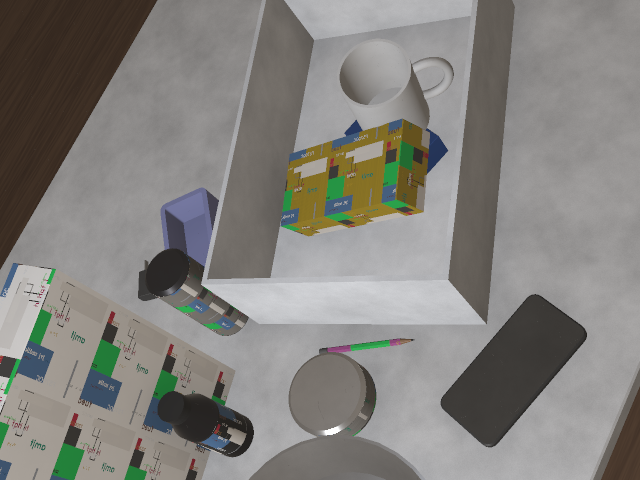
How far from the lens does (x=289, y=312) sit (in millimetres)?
963

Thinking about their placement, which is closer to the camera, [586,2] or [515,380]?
[515,380]

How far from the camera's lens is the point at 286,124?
1081 mm

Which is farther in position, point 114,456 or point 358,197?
point 358,197

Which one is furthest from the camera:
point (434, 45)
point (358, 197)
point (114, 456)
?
point (434, 45)

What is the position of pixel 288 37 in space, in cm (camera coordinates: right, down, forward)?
(-3.7, -24.1, 109.4)

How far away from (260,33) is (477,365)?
0.443 m

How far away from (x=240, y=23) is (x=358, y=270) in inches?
16.90

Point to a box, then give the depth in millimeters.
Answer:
(357, 179), 933 millimeters

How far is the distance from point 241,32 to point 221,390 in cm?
49.6

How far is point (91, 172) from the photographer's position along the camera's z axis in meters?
1.238

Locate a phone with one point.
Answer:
[513, 369]

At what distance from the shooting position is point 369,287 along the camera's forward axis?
85.3cm

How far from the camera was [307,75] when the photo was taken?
1.134 meters

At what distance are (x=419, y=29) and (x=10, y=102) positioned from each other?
6.911 feet

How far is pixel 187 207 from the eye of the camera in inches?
43.26

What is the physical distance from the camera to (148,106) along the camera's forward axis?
1.242 meters

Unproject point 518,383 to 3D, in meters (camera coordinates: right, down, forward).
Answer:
(0.185, 0.133, 0.855)

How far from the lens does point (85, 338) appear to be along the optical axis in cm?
80.3
